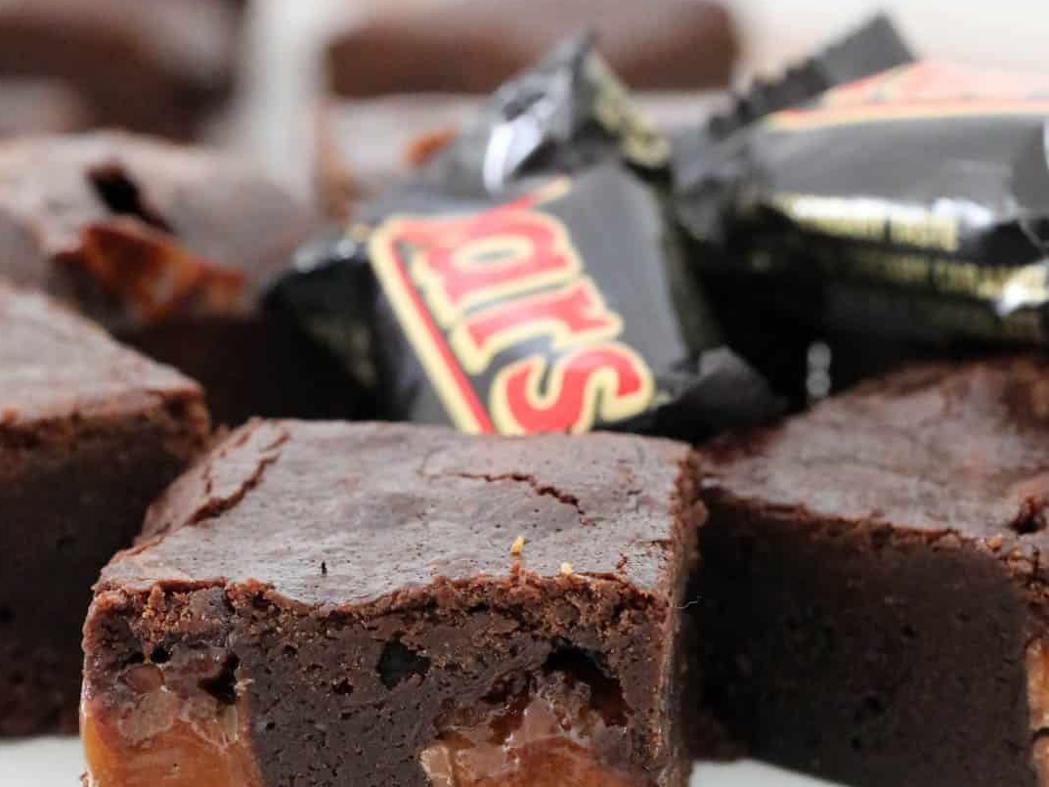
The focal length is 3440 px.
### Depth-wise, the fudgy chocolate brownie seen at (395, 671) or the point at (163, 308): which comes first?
The fudgy chocolate brownie seen at (395, 671).

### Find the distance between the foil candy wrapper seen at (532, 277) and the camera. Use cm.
30.3 cm.

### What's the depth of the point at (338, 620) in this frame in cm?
25.7 cm.

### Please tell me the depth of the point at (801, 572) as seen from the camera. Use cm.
28.1 cm.

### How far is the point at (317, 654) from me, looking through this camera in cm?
25.9 cm.

